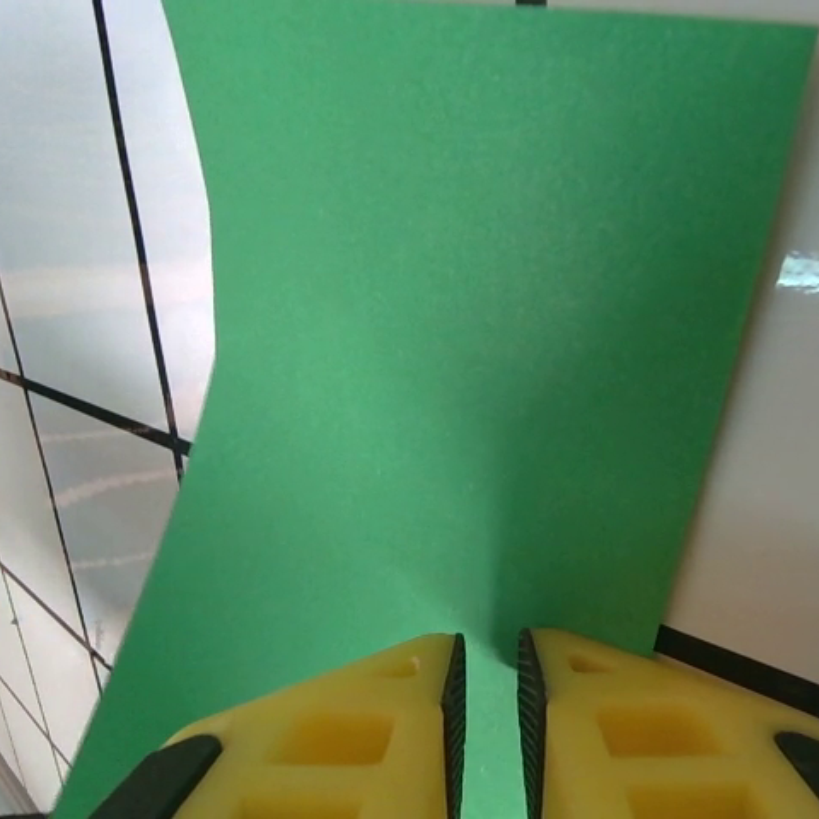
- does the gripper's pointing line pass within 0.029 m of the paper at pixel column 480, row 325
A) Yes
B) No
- B)
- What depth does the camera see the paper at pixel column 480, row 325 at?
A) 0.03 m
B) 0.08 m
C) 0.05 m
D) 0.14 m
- B)
